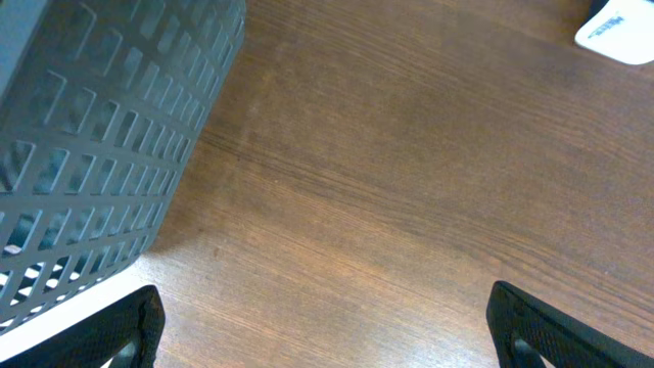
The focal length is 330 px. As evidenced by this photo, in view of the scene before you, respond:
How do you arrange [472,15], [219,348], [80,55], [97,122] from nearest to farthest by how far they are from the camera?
[80,55]
[97,122]
[219,348]
[472,15]

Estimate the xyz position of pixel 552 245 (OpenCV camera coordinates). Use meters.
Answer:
(0.261, 0.071, 0.381)

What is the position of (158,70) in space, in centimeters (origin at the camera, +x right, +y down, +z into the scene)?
(-12.1, -8.3, 23.8)

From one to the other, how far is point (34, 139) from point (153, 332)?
13.1 centimetres

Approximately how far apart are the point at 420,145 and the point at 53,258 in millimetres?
351

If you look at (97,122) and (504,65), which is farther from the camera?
(504,65)

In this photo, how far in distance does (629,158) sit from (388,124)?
0.29m

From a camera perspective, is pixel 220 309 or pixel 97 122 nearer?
pixel 97 122

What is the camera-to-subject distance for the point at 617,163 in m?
0.39

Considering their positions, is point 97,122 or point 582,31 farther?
point 582,31

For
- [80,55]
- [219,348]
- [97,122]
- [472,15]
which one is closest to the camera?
[80,55]

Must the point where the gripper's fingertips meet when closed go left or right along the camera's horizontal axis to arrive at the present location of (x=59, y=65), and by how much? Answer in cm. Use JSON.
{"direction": "left", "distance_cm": 12.3}

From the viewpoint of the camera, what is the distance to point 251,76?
15.78 inches

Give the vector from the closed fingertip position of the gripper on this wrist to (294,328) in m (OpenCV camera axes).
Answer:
(-0.036, 0.131, 0.283)

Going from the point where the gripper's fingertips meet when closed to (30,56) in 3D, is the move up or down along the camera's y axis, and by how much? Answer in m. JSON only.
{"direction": "up", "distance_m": 0.087}

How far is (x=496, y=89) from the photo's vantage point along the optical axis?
0.40 meters

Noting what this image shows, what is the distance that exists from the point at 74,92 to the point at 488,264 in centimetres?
40.5

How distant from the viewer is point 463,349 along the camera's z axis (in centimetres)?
37.4

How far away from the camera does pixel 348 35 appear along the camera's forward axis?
40.3 cm

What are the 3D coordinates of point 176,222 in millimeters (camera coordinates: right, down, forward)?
(-177, 44, 388)

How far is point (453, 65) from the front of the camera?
1.308 feet

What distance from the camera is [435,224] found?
1.262ft

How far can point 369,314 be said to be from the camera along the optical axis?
378 millimetres

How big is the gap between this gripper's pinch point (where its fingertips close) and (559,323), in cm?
5.7

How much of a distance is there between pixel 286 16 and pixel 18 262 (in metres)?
0.36

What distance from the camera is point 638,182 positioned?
38.4cm

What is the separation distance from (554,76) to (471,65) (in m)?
0.10
